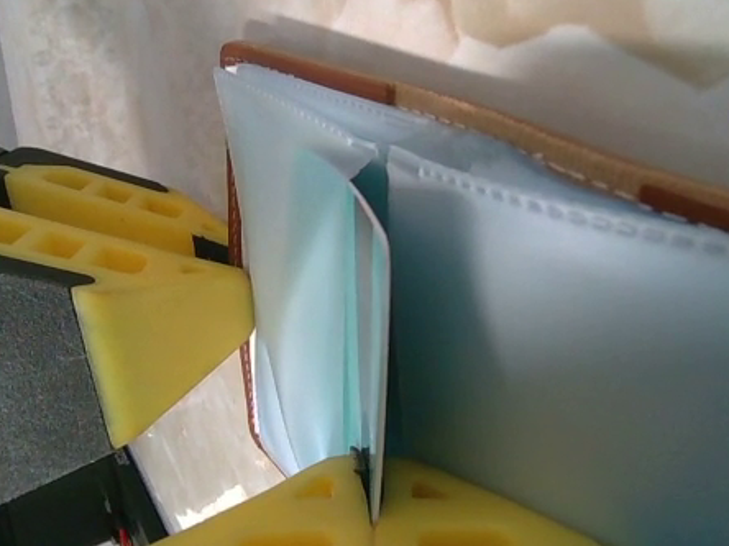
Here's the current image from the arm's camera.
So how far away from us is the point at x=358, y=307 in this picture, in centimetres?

10.2

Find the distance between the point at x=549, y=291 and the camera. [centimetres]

7.3

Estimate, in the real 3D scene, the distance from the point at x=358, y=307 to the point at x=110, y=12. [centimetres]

17.2

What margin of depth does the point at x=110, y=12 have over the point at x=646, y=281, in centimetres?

15.3

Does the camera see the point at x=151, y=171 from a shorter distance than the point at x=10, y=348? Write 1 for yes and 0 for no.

0

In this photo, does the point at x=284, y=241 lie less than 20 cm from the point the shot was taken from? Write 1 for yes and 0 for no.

1

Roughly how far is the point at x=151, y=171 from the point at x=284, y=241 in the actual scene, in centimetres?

11.4

